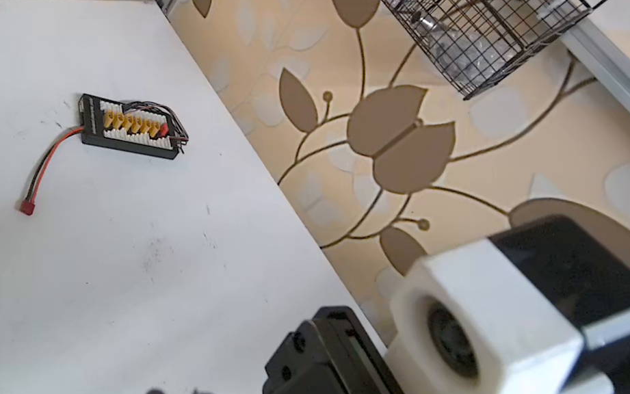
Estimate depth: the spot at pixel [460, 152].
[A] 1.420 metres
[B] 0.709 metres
[B] 0.709 metres
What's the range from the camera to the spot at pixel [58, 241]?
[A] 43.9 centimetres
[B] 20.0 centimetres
[A] 43.9 centimetres
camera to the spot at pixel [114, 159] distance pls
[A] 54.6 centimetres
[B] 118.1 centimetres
[A] 54.6 centimetres
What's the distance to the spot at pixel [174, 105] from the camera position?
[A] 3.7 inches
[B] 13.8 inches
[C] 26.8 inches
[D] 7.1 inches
[C] 26.8 inches
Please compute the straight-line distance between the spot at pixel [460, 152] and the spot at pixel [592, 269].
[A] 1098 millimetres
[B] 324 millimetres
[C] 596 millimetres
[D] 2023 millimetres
[C] 596 millimetres
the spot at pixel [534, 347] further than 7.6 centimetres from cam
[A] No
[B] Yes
[B] Yes
